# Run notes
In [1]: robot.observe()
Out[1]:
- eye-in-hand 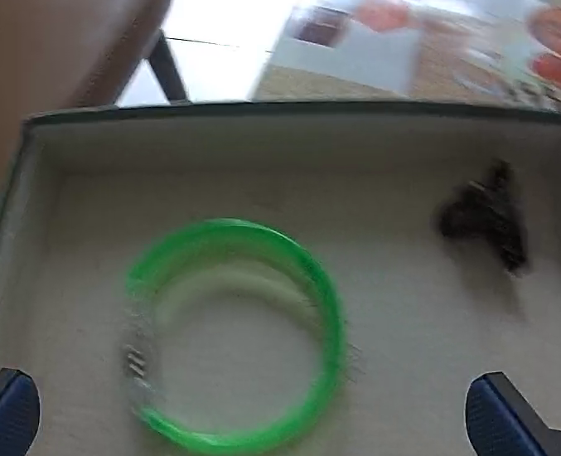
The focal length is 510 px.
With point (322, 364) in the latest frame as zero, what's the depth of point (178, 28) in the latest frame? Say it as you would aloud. eighty-seven centimetres
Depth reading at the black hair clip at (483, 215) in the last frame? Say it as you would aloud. seventeen centimetres
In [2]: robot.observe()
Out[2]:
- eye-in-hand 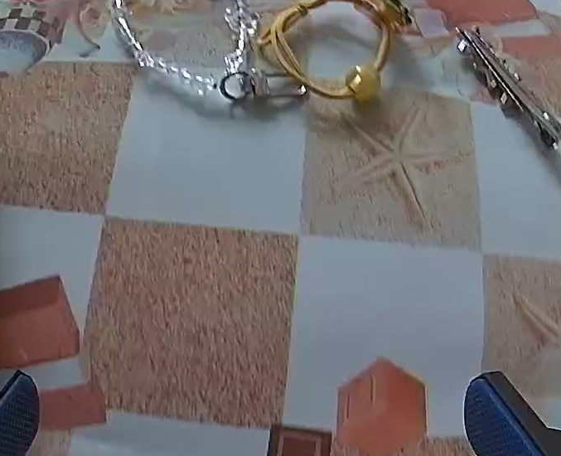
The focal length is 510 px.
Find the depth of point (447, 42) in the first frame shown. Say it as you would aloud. twenty-three centimetres
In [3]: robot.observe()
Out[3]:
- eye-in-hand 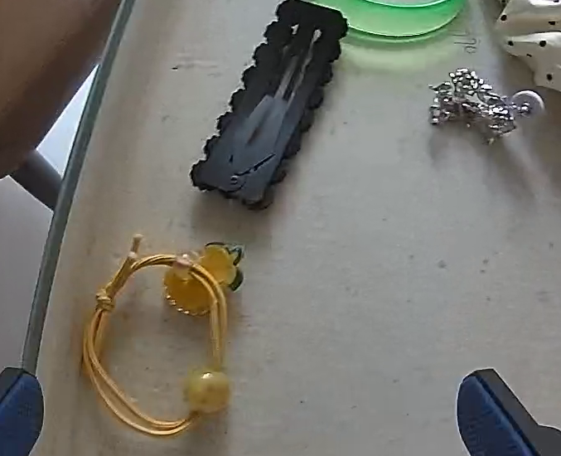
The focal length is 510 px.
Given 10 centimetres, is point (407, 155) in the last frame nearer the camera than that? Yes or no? no
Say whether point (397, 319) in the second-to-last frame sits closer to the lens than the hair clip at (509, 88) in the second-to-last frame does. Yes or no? yes
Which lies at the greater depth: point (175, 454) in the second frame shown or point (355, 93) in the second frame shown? point (355, 93) in the second frame shown
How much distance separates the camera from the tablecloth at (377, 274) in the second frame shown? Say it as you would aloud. seventeen centimetres
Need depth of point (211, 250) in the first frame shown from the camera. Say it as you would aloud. eighteen centimetres
